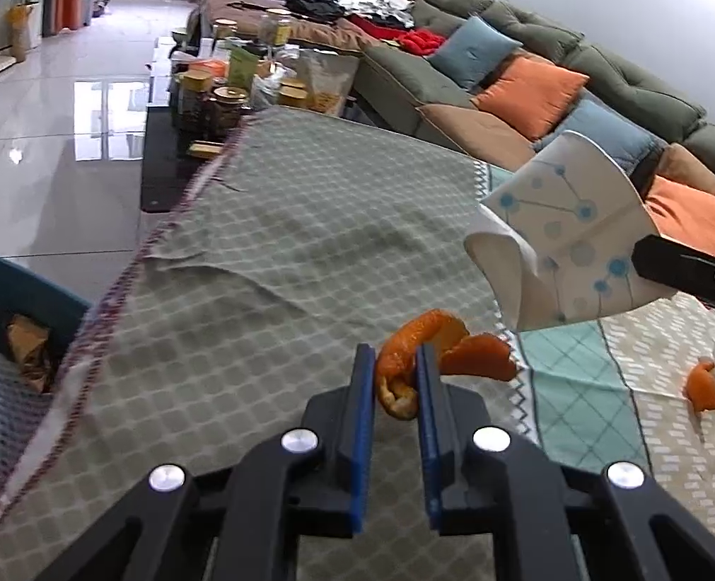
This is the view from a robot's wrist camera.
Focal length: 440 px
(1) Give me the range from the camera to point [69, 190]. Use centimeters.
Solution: 128.0 centimeters.
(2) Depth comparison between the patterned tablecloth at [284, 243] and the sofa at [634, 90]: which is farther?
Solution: The sofa.
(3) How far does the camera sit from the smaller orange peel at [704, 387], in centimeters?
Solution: 24.3 centimeters.
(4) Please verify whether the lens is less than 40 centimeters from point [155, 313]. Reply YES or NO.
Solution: YES.
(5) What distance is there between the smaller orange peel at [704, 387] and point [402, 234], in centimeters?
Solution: 25.8 centimeters.
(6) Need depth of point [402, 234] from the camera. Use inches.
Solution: 11.5 inches.
